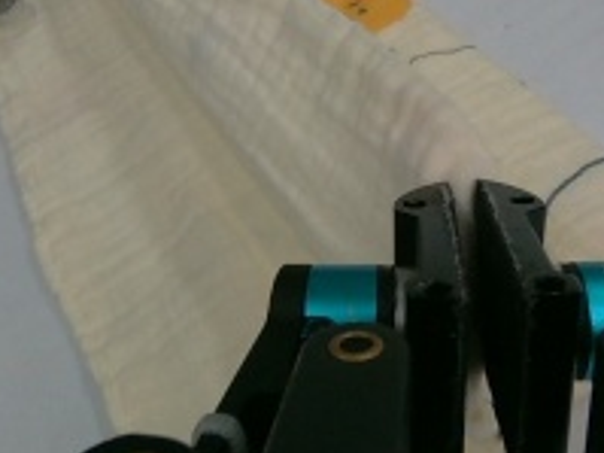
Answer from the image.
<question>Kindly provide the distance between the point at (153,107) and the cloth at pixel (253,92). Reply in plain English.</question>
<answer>Measured point to point, the point at (153,107) and the cloth at pixel (253,92) are 6.0 cm apart.</answer>
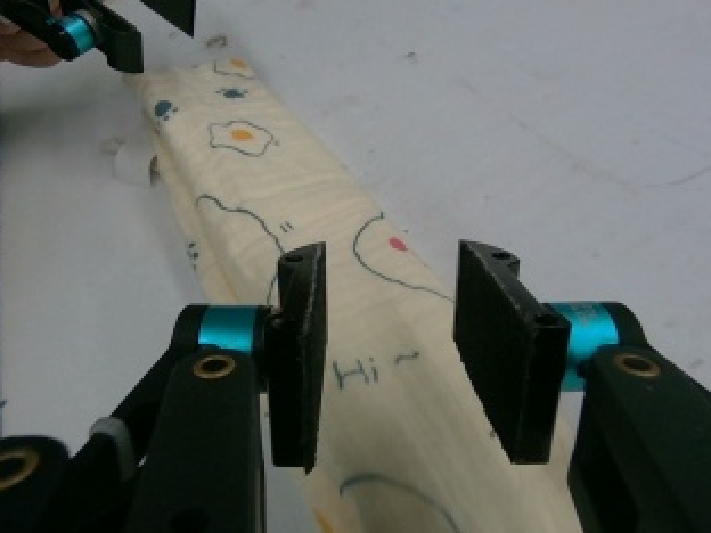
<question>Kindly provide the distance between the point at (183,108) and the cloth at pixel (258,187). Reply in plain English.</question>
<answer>Measured point to point, the point at (183,108) and the cloth at pixel (258,187) are 7.5 cm apart.</answer>
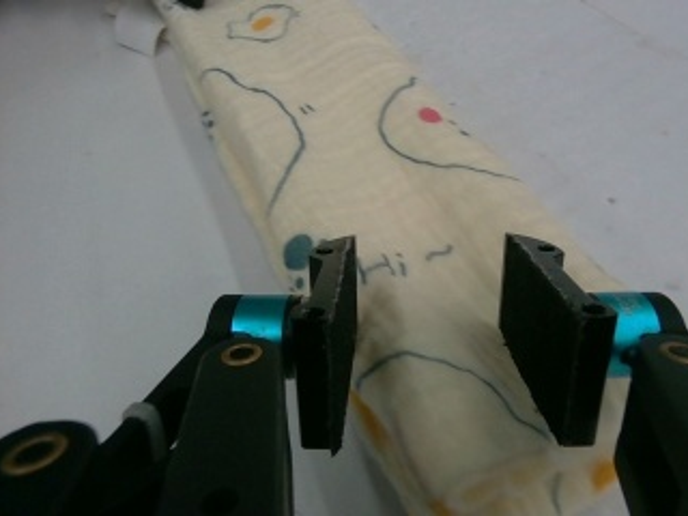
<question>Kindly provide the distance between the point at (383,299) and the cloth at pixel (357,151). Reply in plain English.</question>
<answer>Measured point to point, the point at (383,299) and the cloth at pixel (357,151) are 7.1 cm apart.</answer>
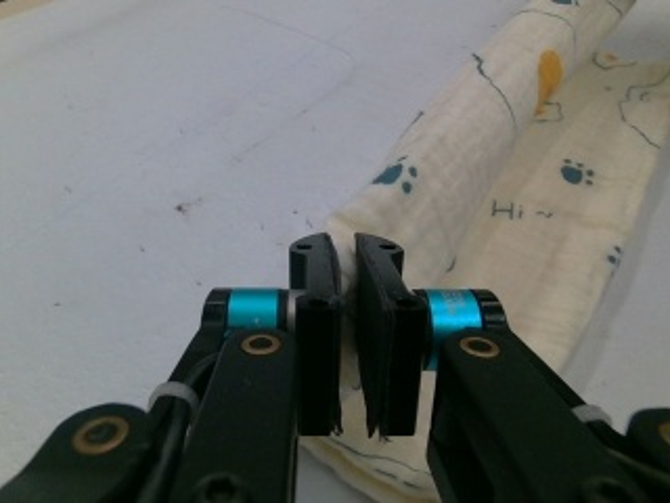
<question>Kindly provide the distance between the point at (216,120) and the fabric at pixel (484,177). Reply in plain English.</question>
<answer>Measured point to point, the point at (216,120) and the fabric at pixel (484,177) are 15.1 cm apart.</answer>
